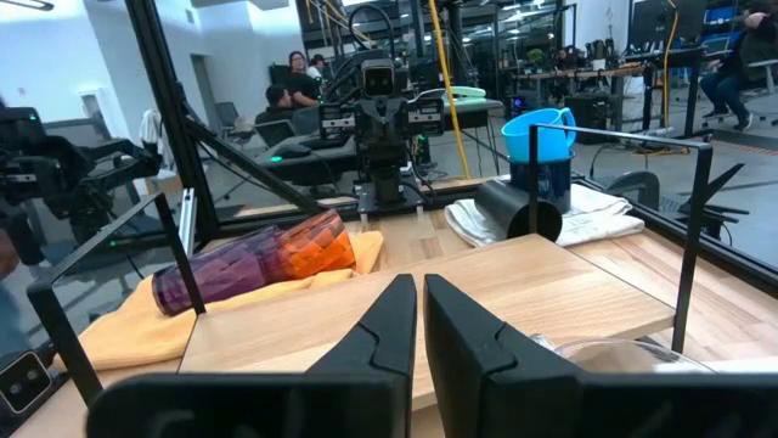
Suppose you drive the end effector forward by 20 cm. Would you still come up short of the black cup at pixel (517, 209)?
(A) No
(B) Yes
(B) Yes
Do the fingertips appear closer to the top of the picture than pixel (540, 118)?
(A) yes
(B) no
(B) no
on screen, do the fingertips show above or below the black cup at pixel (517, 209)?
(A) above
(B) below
(B) below
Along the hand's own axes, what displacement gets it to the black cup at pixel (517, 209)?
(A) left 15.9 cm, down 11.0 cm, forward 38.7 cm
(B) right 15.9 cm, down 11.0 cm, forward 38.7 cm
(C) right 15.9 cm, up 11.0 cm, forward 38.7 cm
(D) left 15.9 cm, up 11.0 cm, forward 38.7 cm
(B) right 15.9 cm, down 11.0 cm, forward 38.7 cm
